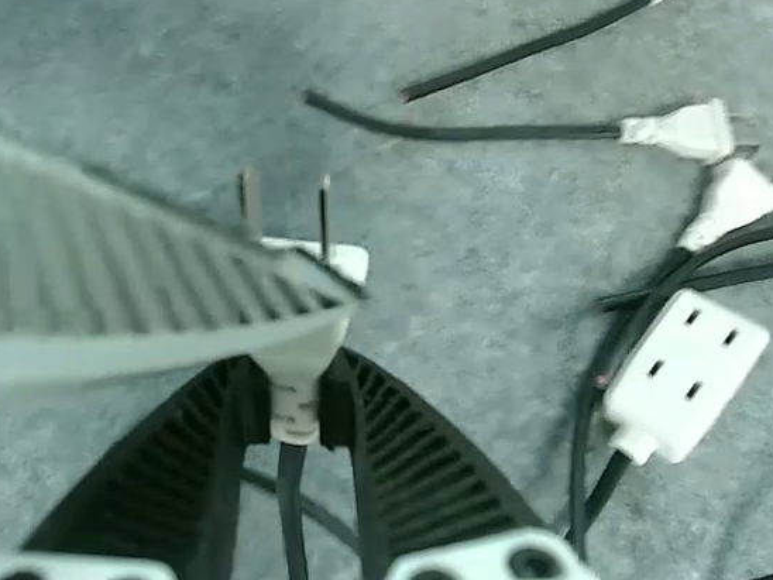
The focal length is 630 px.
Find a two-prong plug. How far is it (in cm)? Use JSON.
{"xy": [298, 408], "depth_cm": 12.0}
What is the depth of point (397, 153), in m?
0.235
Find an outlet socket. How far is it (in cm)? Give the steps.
Pixel: (683, 374)
Edge pixels: (625, 452), (727, 309)
Size in the image = √((727 − 625)² + (452 − 309)²) = 176 px
Real size ≈ 5.7 cm
Depth = focal length × real size ÷ size in the image = 630 × 5.7 ÷ 176 = 20.4 cm
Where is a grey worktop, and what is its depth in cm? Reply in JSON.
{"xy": [92, 16], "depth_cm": 24.4}
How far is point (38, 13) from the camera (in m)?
0.243
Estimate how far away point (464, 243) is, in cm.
22.6
